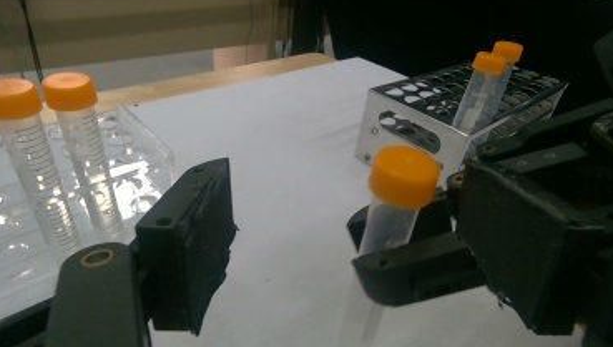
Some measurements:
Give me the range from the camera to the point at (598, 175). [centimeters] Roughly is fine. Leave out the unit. 13
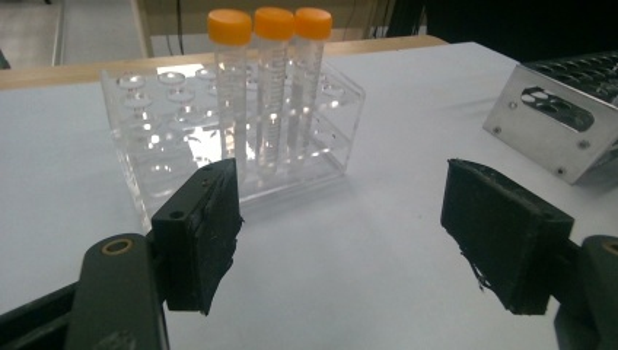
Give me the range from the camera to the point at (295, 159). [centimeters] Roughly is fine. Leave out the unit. 23
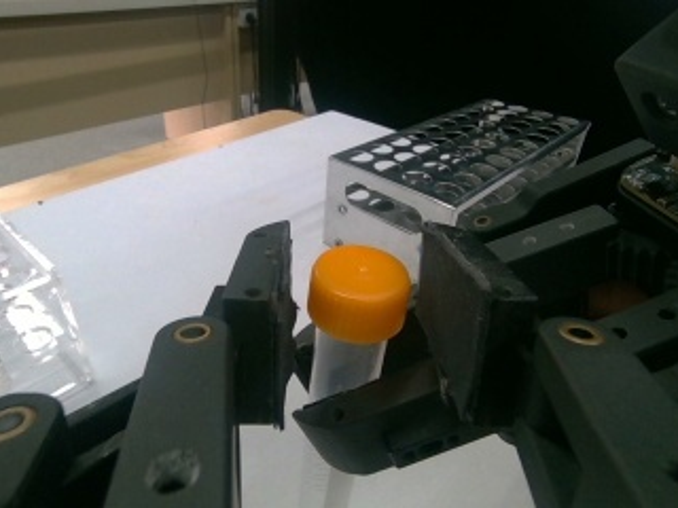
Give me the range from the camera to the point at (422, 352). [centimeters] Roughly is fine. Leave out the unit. 13
